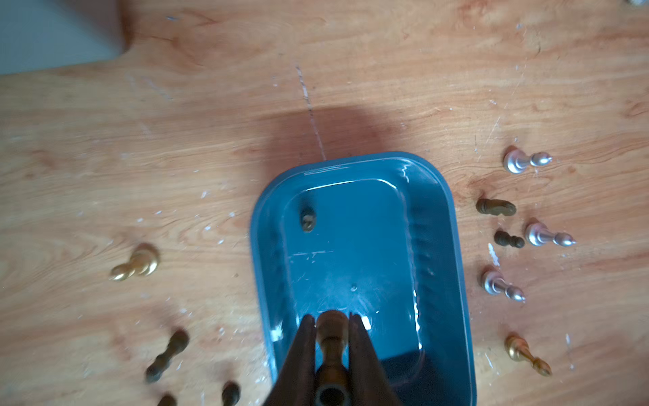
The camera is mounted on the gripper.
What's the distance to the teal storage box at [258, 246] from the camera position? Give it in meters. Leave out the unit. 0.172
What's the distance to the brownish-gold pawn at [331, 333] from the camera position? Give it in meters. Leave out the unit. 0.090
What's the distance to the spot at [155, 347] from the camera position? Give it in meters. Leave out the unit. 0.227
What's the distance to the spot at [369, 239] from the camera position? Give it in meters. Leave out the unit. 0.240
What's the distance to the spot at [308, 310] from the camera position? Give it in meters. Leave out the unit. 0.237
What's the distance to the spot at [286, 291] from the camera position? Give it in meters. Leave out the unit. 0.231
